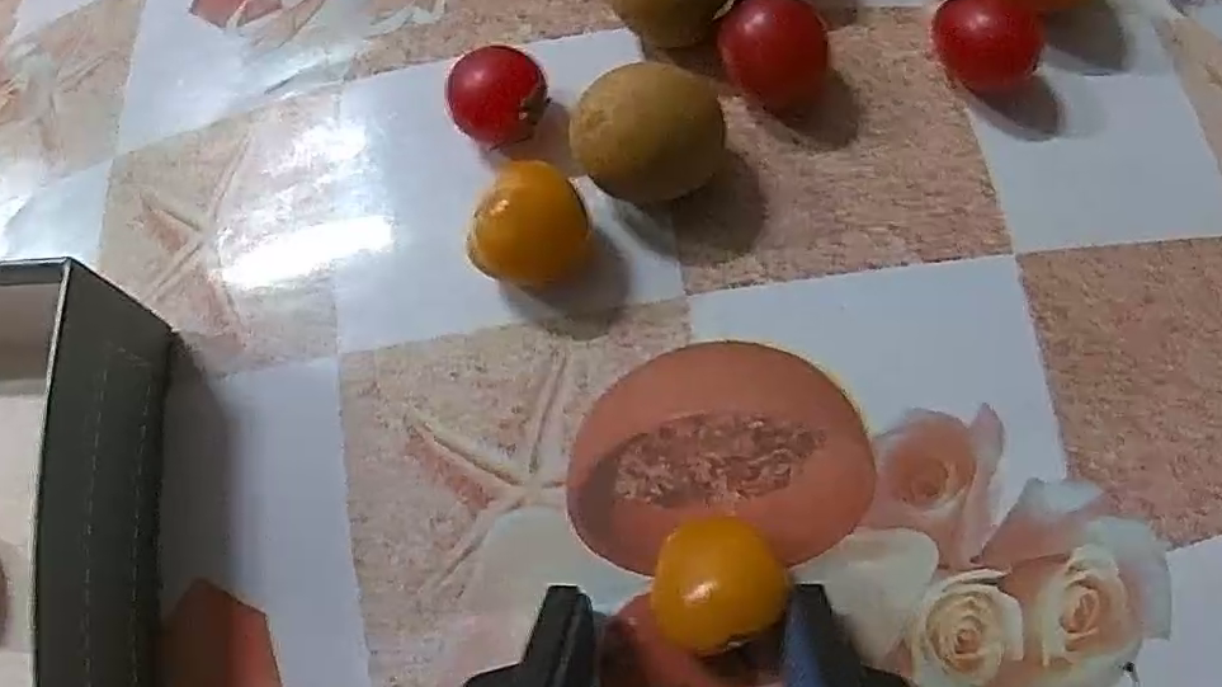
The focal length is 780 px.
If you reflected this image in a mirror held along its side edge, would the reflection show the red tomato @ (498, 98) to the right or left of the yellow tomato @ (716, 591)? right
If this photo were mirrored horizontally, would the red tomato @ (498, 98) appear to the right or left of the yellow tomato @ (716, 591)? right
